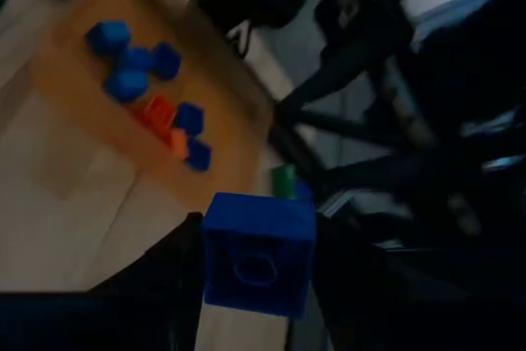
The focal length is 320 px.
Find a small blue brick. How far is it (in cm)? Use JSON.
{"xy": [257, 254], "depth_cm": 8.8}
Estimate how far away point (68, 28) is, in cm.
31.5
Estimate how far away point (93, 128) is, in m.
0.305
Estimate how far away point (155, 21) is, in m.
0.402
